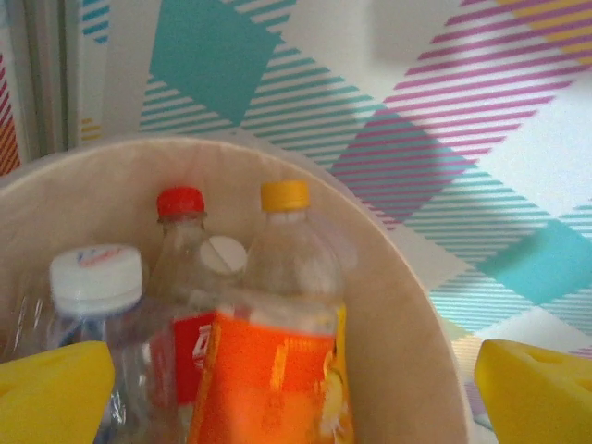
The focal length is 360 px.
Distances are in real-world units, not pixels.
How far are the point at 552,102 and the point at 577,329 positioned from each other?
272 mm

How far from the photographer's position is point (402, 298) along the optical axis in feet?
0.80

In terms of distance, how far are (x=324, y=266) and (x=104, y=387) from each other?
0.506ft

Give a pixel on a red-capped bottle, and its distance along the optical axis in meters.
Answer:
[180, 202], 0.234 meters

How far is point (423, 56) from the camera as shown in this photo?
9.36 inches

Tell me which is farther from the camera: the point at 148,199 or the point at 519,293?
the point at 519,293

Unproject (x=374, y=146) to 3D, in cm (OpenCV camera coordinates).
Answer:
(6.8, -6.2, 29.5)

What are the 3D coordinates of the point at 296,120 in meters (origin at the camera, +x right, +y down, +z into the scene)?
(0.005, -0.084, 0.297)

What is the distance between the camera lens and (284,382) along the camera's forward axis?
14.3 cm

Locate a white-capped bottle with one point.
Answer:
[96, 278]

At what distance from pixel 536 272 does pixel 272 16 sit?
32.2 cm

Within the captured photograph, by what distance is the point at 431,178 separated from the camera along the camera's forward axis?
302 mm

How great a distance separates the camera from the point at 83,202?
0.20 meters

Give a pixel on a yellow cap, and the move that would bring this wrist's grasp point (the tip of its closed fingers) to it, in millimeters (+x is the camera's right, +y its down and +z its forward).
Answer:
[285,196], offset (-4, -51, 127)

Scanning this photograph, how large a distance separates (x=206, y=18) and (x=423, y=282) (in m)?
0.32

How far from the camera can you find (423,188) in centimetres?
30.9

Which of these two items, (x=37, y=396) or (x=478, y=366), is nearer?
(x=37, y=396)

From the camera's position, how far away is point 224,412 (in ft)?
0.47

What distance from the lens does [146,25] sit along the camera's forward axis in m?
0.28

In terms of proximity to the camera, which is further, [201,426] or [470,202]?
[470,202]
